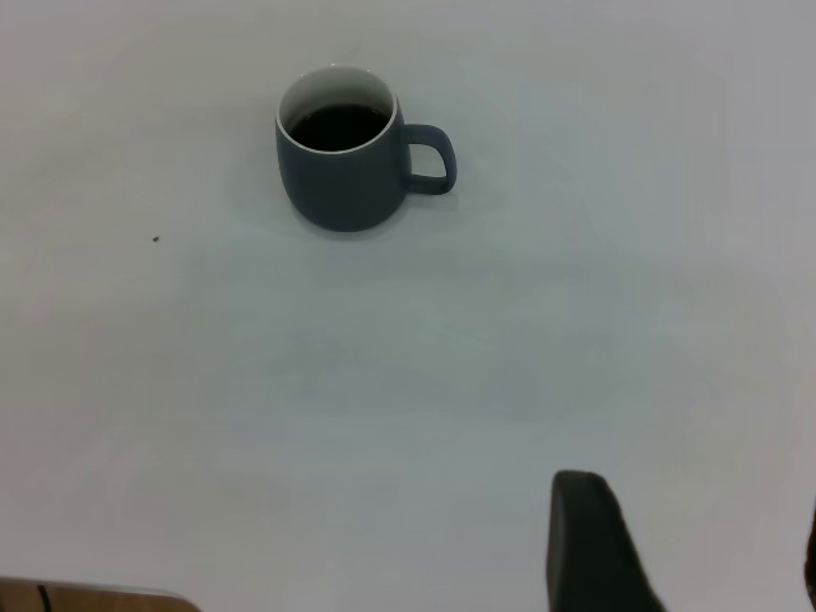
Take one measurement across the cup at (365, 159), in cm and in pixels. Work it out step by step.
True size ≈ 10.6 cm
Endpoints: (322, 69), (391, 214)
Size in the image = √((391 − 322)² + (214 − 69)²) = 161 px
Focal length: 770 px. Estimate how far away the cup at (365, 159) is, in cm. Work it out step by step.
Distance = focal length × true size / size in the image = 770 × 10.6 / 161 = 50.7 cm
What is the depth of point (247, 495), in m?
0.427
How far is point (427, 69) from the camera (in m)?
0.577
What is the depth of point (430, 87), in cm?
56.9
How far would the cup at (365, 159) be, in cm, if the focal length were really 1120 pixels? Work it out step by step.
Distance = focal length × true size / size in the image = 1120 × 10.6 / 161 = 73.7 cm
